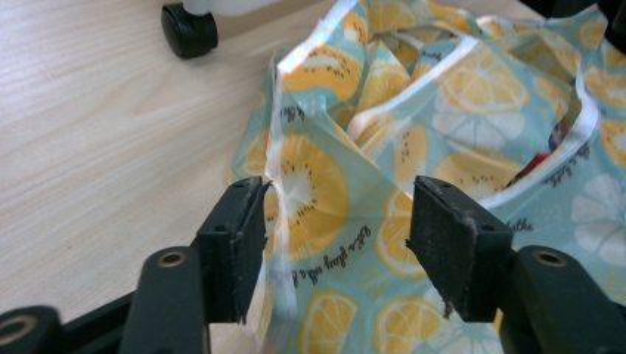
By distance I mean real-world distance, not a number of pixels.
The distance separating pixel (164, 269) and pixel (412, 145) is roughly 12.6 cm.
The camera is separated from pixel (455, 176) by 15.9 cm.
The range offset of pixel (350, 201) beyond pixel (164, 269) is 7.5 cm.
In this image, the depth of pixel (496, 148) is roughly 15.4 cm.
